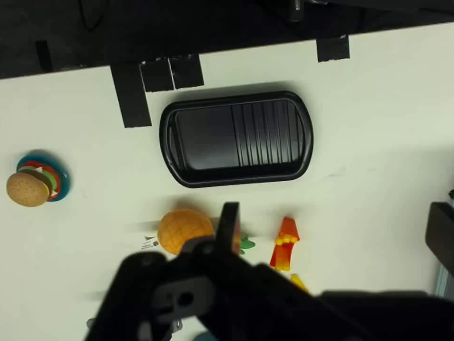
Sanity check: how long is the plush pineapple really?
10 centimetres
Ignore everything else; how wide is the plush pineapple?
6 centimetres
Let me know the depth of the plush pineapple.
60 centimetres
